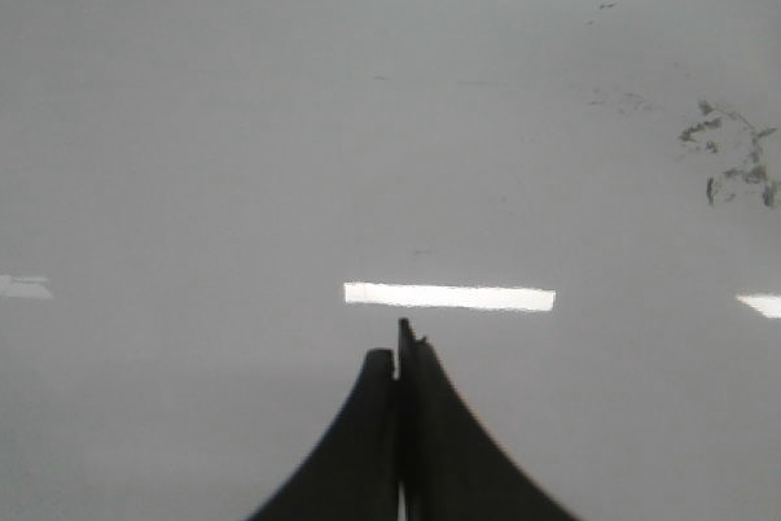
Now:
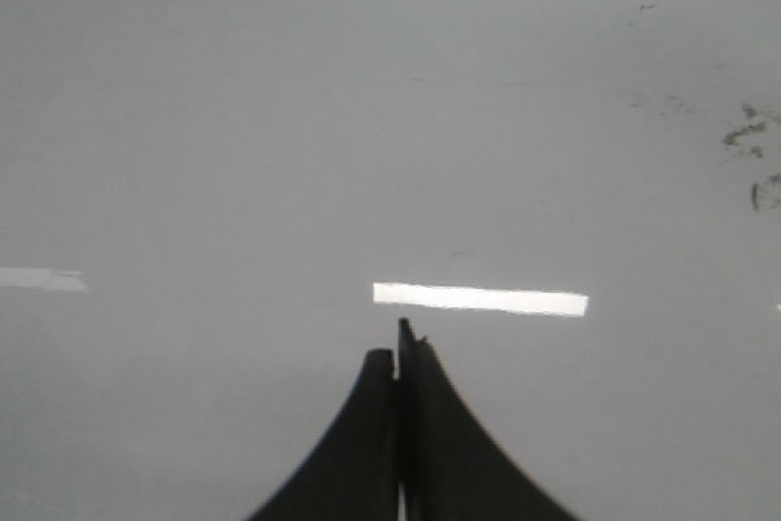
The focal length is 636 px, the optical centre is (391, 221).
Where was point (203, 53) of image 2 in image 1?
[165, 53]
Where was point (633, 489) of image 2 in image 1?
[598, 478]
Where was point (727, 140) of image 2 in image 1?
[683, 136]
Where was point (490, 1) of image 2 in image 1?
[453, 1]
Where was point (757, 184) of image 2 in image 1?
[711, 179]
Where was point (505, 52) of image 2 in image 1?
[469, 51]
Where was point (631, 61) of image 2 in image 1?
[592, 60]
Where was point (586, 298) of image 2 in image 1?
[554, 294]
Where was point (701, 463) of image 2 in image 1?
[662, 451]
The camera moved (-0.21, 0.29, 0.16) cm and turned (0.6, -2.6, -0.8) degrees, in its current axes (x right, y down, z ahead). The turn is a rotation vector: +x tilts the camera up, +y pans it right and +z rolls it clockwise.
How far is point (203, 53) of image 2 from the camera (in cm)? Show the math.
In image 1: (165, 53)
Lens distortion: small
Without the rotation = (165, 53) rotated by (-0.6, 2.6, 0.8) degrees = (200, 60)
Shift in y = 60 - 53 = 7 px, too small to triangulate
Depth ≈ 36.5 cm
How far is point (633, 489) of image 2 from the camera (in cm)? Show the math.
In image 1: (598, 478)
Lens distortion: small
Without the rotation = (598, 478) rotated by (-0.6, 2.6, 0.8) degrees = (628, 493)
Shift in x = 628 - 633 = -5 px, too small to triangulate
Depth ≈ 31.7 cm
